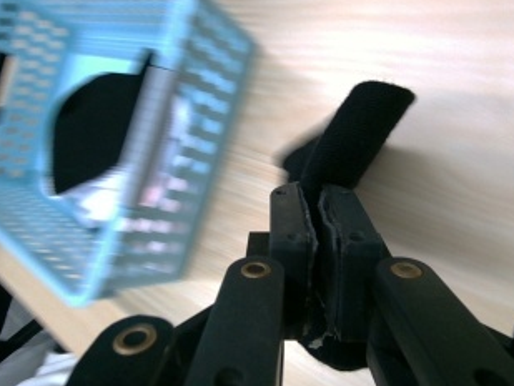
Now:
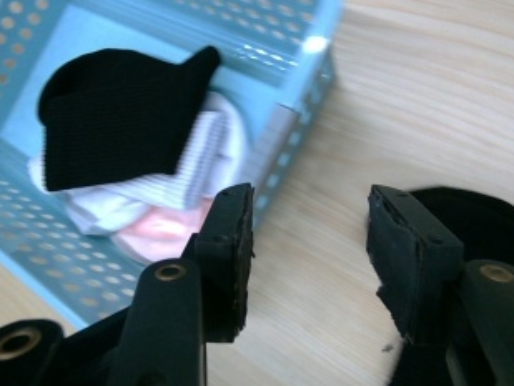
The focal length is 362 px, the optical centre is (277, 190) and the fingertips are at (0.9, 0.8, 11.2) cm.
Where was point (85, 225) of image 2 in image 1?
[85, 219]
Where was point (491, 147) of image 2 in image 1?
[396, 68]
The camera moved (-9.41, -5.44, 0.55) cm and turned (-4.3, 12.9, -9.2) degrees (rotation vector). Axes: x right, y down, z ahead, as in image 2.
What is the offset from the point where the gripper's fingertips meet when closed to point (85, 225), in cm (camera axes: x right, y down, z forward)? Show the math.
Match in image 1: (85, 219)
Lens distortion: small
Corrected for the turn = (85, 219) rotated by (4.3, -12.9, 9.2) degrees = (-36, 151)
Shift in x = -36 - 85 = -121 px
Pixels from centre = -36 - 277 = -313 px
Depth = (focal length * move right - pixels from centre * move ahead) / shift = (362 * (-9.41) - (-313) * 0.55) / (-121) = (-3406.42 - (-172.15)) / (-121) = -3234.27 / (-121) = 26.7 cm
Right of the camera = (x - centre x) * depth / focal length = (85 - 277) * 26.7 / 362 = -14.2 cm
Down from the camera = (y - centre y) * depth / focal length = (225 - 190) * 26.7 / 362 = 2.6 cm
From the fingertips = (right, down, depth) - fingertips = (-14.2, 2.6, 26.7) - (0.9, 0.8, 11.2) = (-15.1, 1.8, 15.5) cm
Between the fingers? no
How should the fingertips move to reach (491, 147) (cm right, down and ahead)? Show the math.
Match in image 1: (396, 68)
Lens distortion: small
Corrected for the turn = (396, 68) rotated by (4.3, -12.9, 9.2) degrees = (332, 58)
Shift in x = 332 - 491 = -159 px
Pixels from centre = 332 - 277 = 55 px
Depth = (focal length * move right - pixels from centre * move ahead) / shift = (362 * (-9.41) - 55 * 0.55) / (-159) = (-3406.42 - 30.25) / (-159) = -3436.67 / (-159) = 21.6 cm
Right of the camera = (x - centre x) * depth / focal length = (491 - 277) * 21.6 / 362 = 12.8 cm
Down from the camera = (y - centre y) * depth / focal length = (147 - 190) * 21.6 / 362 = -2.6 cm
From the fingertips = (right, down, depth) - fingertips = (12.8, -2.6, 21.6) - (0.9, 0.8, 11.2) = (11.9, -3.4, 10.4) cm
Between the fingers? no
